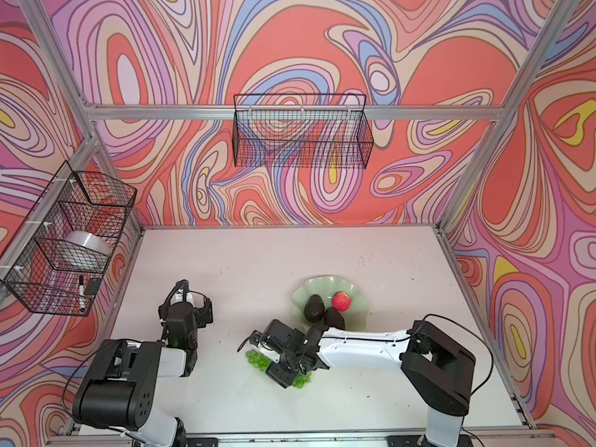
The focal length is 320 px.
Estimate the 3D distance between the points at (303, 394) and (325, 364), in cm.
26.6
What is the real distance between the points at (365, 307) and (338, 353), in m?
0.44
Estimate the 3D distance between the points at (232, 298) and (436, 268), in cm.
72.0
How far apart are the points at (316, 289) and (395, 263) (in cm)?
33.3
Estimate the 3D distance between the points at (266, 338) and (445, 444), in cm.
40.5
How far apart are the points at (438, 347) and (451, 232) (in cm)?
87.0
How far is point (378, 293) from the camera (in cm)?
106.7
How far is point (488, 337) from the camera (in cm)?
100.2
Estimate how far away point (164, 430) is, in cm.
60.6
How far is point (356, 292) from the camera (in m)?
0.98
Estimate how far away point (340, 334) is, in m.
0.61
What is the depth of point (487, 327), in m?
1.03
